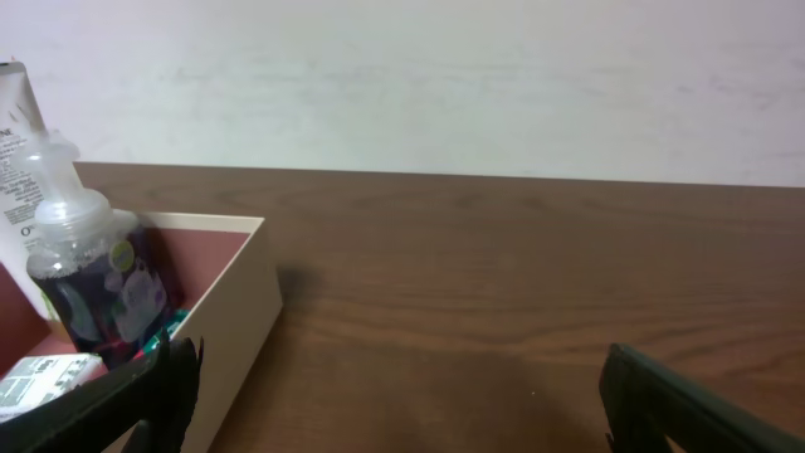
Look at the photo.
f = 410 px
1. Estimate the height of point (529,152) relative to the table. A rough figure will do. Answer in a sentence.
Its height is 4 centimetres.
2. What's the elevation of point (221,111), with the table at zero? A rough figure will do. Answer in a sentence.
It's 9 centimetres up.
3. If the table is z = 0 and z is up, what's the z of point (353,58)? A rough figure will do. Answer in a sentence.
It's 16 centimetres up.
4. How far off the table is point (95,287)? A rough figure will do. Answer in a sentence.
Its height is 7 centimetres.
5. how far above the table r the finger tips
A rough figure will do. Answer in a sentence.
I'd estimate 17 centimetres.
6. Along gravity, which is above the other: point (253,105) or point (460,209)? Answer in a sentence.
It's point (253,105).
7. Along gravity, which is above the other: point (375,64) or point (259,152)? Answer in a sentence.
Point (375,64) is higher.
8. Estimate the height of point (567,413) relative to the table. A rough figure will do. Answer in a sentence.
Its height is 0 centimetres.
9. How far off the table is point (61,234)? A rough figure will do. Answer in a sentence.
It's 11 centimetres up.
